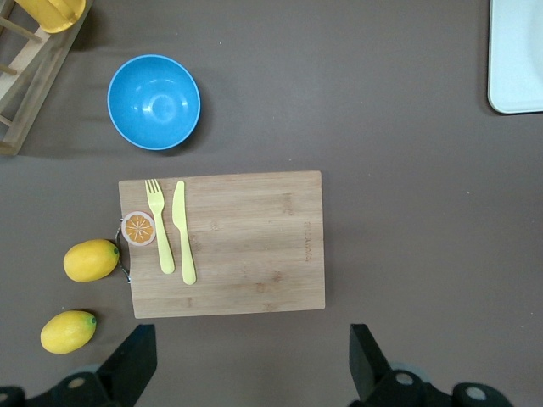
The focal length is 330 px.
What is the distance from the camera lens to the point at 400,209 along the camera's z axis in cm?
55.8

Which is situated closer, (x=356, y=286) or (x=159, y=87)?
(x=159, y=87)

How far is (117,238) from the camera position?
553mm

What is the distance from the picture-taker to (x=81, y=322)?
53.5cm

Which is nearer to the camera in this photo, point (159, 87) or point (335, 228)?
point (159, 87)

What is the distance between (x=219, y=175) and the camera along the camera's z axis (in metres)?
0.533

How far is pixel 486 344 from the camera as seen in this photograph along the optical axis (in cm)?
59.5

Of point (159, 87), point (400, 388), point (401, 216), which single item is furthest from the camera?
point (401, 216)

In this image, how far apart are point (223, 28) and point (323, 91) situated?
18.6 centimetres

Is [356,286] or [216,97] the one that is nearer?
[216,97]

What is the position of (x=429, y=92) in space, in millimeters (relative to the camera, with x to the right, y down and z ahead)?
(254, -187, 533)

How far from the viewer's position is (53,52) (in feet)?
1.611

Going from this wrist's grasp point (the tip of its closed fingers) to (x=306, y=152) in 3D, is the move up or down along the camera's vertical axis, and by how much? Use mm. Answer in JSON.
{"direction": "up", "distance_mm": 153}

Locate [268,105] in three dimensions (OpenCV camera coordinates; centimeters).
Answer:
(-0.9, -16.4, 53.1)

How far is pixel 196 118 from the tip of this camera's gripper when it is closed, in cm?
39.2

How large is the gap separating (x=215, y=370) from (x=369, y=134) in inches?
19.52

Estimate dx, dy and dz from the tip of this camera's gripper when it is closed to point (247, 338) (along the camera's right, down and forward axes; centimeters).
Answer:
(-3.8, 17.3, 42.1)

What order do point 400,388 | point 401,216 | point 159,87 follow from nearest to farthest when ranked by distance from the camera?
1. point 400,388
2. point 159,87
3. point 401,216

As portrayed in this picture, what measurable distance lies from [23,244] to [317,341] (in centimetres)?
53.7

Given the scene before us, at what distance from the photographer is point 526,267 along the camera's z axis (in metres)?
0.576

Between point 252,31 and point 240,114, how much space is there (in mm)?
130

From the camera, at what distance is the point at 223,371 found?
59.4 centimetres

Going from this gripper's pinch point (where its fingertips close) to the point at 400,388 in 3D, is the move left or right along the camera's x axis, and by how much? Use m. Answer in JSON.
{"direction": "right", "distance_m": 0.049}

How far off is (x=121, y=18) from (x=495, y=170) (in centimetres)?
65.5

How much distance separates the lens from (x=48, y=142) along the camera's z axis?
532 mm

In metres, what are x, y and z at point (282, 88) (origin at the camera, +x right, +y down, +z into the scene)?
(0.014, -0.191, 0.528)

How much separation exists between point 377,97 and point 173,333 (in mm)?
534
